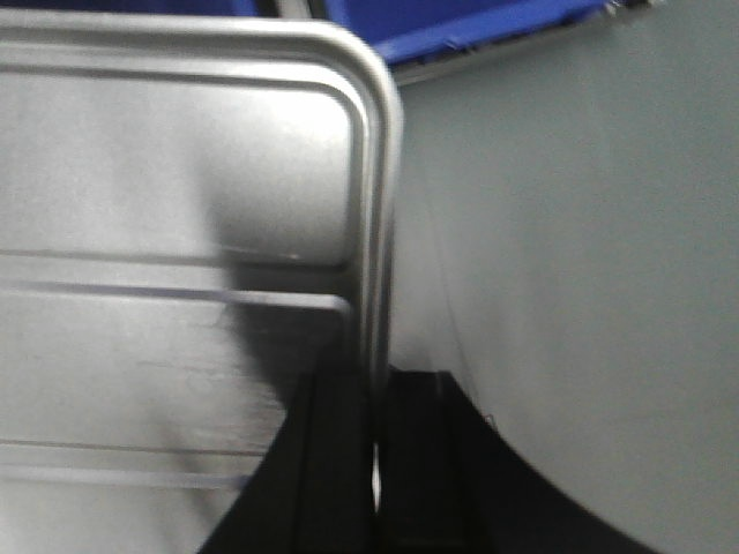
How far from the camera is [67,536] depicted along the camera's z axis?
153mm

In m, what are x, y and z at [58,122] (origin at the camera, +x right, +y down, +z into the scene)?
(-0.064, -0.028, 0.118)

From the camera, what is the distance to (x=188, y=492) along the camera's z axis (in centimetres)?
14.7

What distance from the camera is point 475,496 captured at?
7.1 cm

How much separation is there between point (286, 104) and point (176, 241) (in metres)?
0.04

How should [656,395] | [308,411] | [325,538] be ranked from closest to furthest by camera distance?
1. [325,538]
2. [308,411]
3. [656,395]

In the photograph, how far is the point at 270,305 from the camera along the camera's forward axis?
0.13 meters

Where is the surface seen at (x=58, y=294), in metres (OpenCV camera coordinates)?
(-0.073, 0.008, 0.135)

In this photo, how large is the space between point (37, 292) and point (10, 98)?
4.4cm

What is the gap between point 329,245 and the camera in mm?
130

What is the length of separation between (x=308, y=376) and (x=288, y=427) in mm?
17

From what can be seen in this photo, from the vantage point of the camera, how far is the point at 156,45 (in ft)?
0.36

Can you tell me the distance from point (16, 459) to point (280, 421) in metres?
0.07

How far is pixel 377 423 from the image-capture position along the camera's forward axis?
0.10m

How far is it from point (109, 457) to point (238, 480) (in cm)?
3.3

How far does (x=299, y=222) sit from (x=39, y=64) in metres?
0.06

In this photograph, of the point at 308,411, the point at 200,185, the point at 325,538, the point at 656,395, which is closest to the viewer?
the point at 325,538

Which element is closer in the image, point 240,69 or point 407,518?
point 407,518

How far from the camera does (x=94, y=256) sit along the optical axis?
0.440 ft

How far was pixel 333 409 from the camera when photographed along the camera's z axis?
0.10 meters

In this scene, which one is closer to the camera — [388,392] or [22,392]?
[388,392]

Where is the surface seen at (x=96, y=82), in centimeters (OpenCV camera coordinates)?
(-5.4, -3.5, 11.5)
